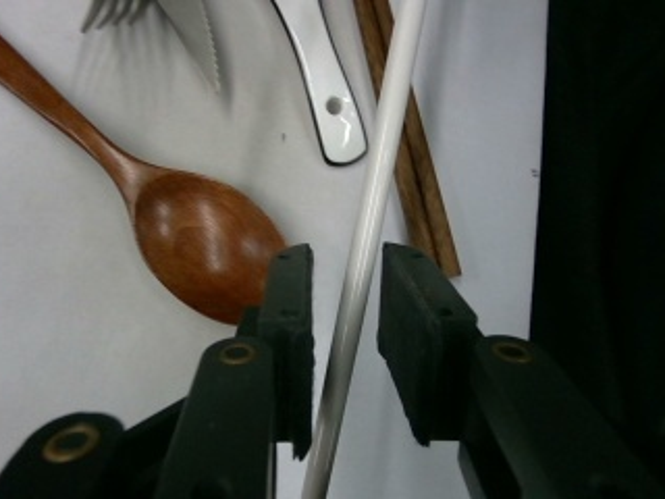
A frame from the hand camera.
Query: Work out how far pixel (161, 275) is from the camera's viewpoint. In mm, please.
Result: 148 mm
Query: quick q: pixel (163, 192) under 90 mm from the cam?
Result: no
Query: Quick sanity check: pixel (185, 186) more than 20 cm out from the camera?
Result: no
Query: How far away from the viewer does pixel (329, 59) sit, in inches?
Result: 6.4 in
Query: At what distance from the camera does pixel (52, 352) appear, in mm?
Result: 154 mm
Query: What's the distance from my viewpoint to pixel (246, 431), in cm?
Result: 5.5 cm
